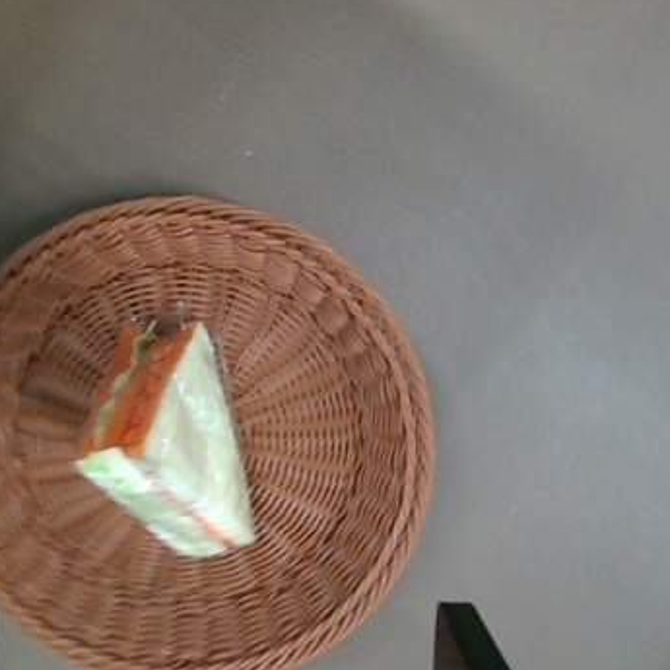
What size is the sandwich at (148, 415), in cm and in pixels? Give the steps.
True size ≈ 13.9 cm
Opposite edges: (130, 325), (177, 552)
Size in the image = √((177 - 130)² + (552 - 325)²) = 232 px
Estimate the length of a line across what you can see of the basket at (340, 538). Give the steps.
True size ≈ 29.1 cm
Opposite edges: (60, 225), (304, 659)
Size in the image = √((304 - 60)² + (659 - 225)²) = 498 px
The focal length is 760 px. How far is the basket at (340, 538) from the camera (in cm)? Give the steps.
Depth = focal length · true size / size in the image = 760 · 29.1 / 498 = 44.4 cm
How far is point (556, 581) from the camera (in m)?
0.503
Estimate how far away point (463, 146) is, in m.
0.455
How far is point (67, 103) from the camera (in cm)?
45.3
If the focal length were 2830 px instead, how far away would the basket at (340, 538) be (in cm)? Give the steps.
Depth = focal length · true size / size in the image = 2830 · 29.1 / 498 = 165.4 cm
